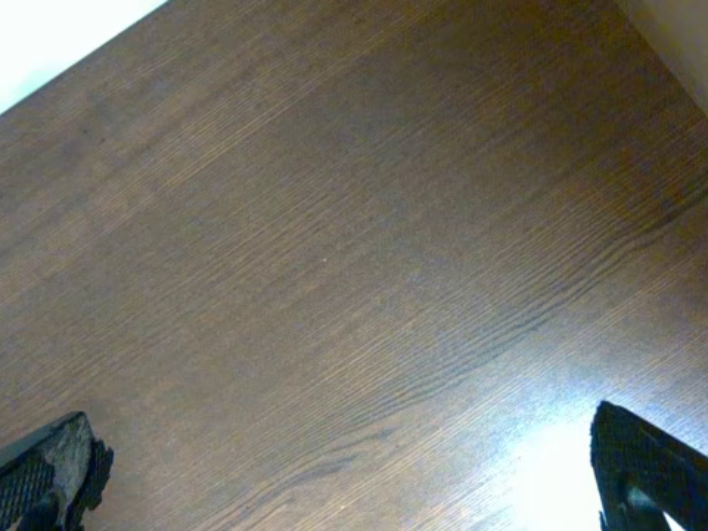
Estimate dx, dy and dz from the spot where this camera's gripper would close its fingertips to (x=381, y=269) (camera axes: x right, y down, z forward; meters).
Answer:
(0.029, -0.031, 0.309)

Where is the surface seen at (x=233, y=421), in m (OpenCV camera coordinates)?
(-0.100, 0.129, 0.390)

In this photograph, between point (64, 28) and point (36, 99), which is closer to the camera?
point (64, 28)

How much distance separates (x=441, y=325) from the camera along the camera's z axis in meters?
0.401

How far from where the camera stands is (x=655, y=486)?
7.6 centimetres

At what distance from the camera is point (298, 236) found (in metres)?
0.404

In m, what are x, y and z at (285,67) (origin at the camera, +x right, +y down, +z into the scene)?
(-0.061, -0.175, 0.417)

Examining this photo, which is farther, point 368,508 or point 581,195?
point 581,195

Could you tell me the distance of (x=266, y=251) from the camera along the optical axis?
40.3 cm

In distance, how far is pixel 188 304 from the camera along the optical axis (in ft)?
1.303

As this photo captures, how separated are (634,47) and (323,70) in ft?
0.885

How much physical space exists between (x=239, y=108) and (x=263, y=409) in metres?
0.258

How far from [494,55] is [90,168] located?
367 millimetres

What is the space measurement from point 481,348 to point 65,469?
35.9 centimetres

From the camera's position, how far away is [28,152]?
404 millimetres

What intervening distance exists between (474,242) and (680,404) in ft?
0.686

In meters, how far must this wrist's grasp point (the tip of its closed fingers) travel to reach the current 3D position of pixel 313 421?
0.313

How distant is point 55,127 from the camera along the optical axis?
0.407 meters

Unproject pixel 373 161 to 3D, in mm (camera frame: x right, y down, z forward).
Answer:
(16, -89, 412)

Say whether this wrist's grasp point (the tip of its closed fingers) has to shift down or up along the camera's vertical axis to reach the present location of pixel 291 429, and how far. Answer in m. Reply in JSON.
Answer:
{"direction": "down", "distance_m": 0.101}

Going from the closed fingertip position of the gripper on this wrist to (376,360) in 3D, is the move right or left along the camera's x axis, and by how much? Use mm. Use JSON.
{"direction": "right", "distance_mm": 25}

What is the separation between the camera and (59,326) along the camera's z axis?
392mm

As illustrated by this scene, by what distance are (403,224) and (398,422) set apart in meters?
0.163

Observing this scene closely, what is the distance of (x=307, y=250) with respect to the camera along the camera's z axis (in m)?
0.404
